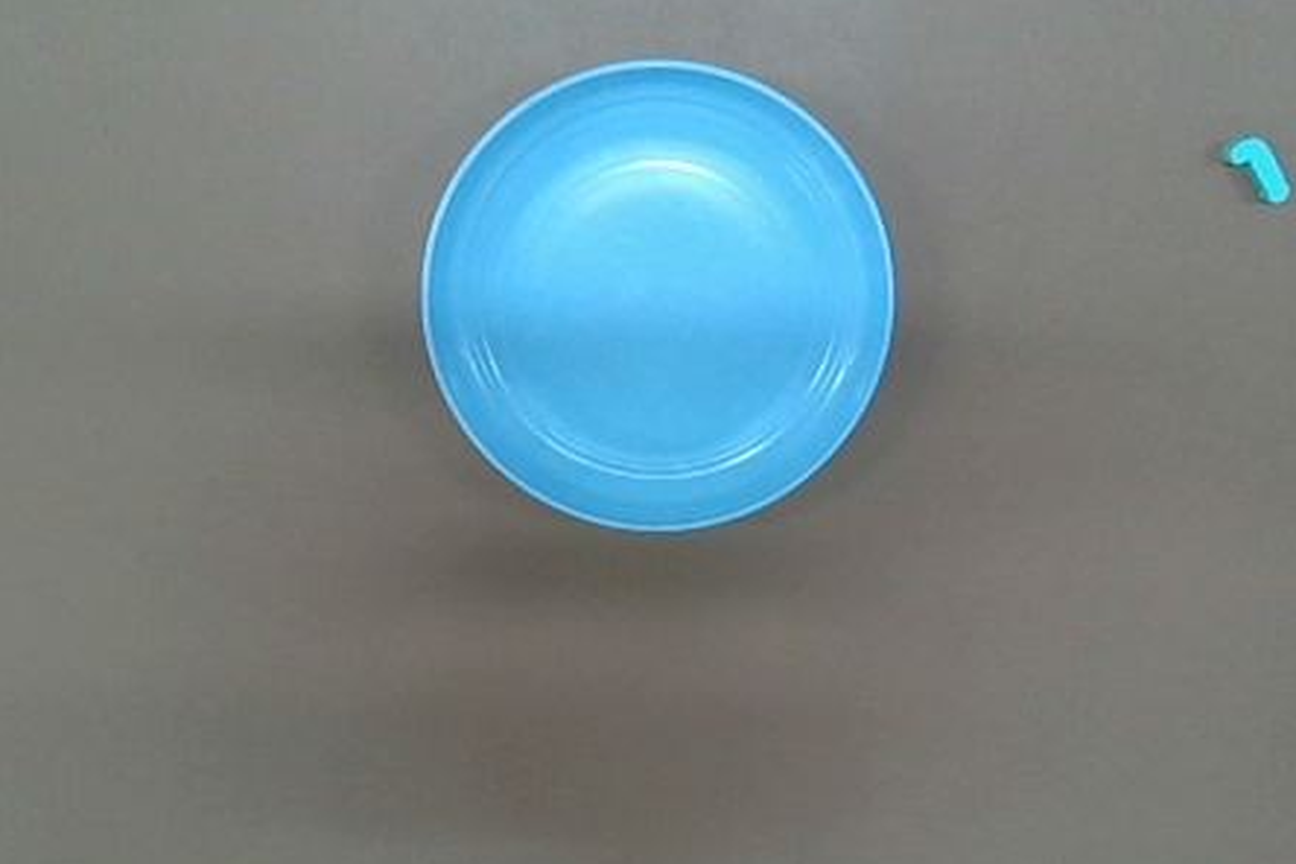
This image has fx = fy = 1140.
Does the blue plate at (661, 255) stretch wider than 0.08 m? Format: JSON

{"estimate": true}

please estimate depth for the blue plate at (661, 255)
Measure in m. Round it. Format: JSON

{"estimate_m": 0.49}

